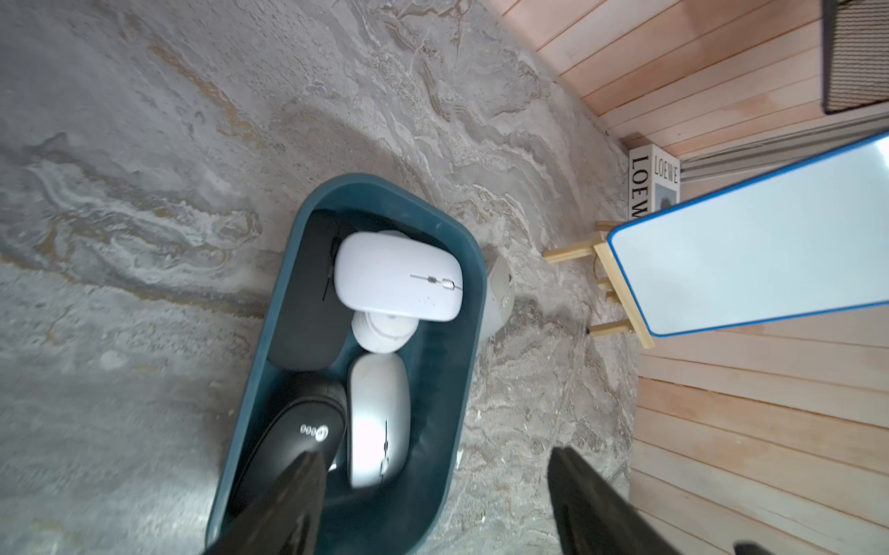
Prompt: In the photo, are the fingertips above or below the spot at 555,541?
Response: Above

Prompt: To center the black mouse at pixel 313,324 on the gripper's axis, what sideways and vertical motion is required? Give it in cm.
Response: 8.7 cm to the left, then 3.6 cm down

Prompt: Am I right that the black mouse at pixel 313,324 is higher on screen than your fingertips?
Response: Yes

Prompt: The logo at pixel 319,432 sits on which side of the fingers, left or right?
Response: Left

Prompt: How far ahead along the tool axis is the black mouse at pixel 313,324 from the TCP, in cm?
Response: About 12.3 cm

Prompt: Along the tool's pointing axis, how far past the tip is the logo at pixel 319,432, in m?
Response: About 0.087 m

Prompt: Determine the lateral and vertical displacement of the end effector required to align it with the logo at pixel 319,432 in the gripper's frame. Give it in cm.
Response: 8.1 cm to the left, then 9.6 cm down

